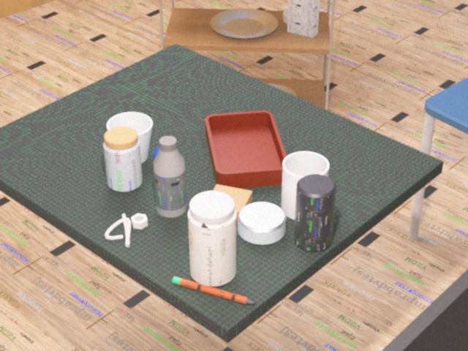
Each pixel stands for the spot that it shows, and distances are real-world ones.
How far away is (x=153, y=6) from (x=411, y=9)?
1.125m

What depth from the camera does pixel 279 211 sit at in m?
1.582

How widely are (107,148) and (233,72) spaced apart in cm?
51.3

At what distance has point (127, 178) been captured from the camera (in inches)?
65.50

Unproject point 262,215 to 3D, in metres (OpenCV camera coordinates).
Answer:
(0.050, 0.069, 1.574)

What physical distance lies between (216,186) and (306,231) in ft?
0.727

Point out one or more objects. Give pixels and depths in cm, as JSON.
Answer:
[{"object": "jar", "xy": [212, 238], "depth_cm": 141.1}]

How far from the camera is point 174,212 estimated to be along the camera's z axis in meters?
1.620

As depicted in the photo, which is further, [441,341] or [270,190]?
[270,190]

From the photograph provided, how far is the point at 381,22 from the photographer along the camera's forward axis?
151.15 inches

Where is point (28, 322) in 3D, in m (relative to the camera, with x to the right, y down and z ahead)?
(-0.540, 0.388, 2.382)

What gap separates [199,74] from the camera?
80.79 inches

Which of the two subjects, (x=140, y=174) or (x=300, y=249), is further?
(x=140, y=174)

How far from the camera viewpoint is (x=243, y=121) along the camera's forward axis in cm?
185.8

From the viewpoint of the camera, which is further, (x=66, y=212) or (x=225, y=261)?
(x=66, y=212)

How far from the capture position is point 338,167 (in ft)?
5.749

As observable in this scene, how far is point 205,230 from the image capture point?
4.602ft

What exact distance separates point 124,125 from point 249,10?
153.2cm
